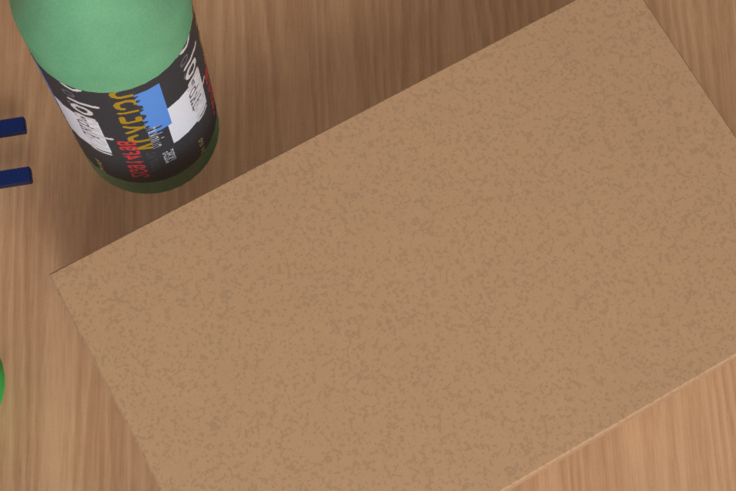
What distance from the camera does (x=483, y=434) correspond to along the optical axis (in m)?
0.492

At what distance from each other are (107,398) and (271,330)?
8.6 centimetres

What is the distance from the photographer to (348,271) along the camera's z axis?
19.94 inches

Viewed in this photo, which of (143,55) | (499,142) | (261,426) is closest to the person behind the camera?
(143,55)

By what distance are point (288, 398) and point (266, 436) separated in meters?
0.016

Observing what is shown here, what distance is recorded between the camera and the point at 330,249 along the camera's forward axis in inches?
20.03

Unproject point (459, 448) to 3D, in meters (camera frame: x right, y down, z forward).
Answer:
(0.033, 0.073, 0.490)

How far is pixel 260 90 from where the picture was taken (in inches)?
22.79

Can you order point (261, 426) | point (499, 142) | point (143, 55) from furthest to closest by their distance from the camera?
1. point (499, 142)
2. point (261, 426)
3. point (143, 55)

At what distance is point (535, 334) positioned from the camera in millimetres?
502

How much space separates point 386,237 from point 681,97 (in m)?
0.129

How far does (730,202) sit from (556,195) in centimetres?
6.7

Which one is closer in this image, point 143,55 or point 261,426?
point 143,55

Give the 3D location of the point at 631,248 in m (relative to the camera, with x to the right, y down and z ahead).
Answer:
(0.099, 0.001, 0.512)

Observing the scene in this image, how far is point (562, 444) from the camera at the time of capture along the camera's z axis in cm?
49.1

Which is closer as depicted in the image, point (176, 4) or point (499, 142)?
point (176, 4)

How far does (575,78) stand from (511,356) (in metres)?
0.114

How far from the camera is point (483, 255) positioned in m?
0.510

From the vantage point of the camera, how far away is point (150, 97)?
0.471 meters

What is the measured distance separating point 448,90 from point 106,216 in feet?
0.499

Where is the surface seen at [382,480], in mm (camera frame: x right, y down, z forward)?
(5, 84, 486)

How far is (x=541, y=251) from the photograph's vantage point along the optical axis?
0.511 m
